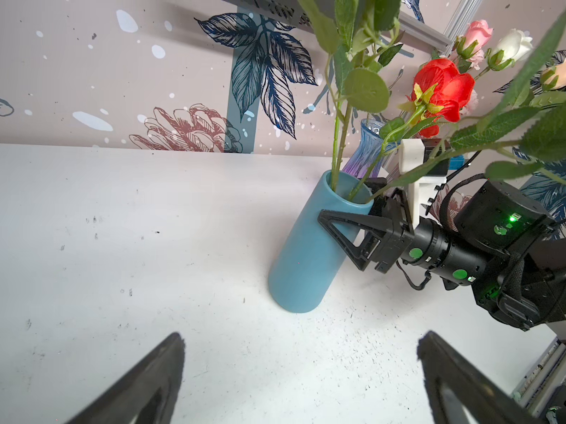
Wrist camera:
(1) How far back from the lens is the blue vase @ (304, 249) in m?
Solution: 0.327 m
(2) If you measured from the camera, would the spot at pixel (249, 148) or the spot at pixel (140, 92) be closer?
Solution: The spot at pixel (140, 92)
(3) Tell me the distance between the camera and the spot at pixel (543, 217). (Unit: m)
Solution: 0.222 m
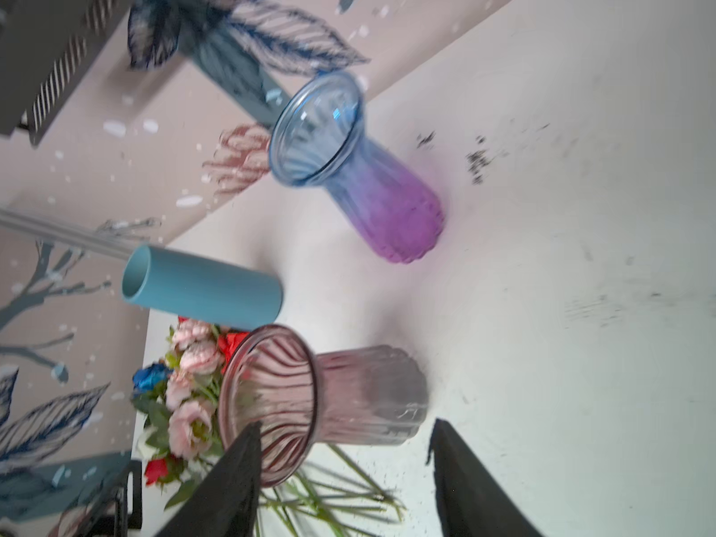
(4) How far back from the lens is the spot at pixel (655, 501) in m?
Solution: 0.249 m
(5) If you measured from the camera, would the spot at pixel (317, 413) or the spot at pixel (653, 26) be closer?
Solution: The spot at pixel (317, 413)
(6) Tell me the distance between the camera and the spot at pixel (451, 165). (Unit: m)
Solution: 0.422 m
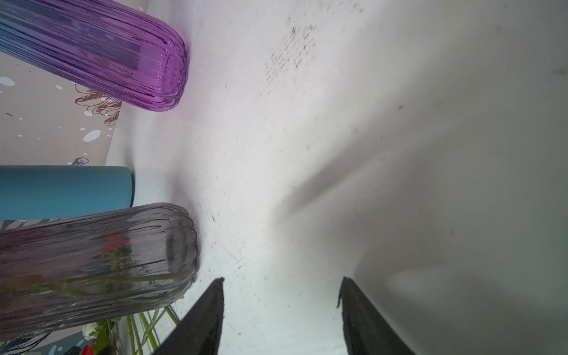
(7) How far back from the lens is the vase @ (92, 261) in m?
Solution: 0.169 m
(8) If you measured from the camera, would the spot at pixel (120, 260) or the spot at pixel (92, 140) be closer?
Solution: The spot at pixel (120, 260)
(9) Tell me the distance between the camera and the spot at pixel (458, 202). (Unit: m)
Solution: 0.076 m
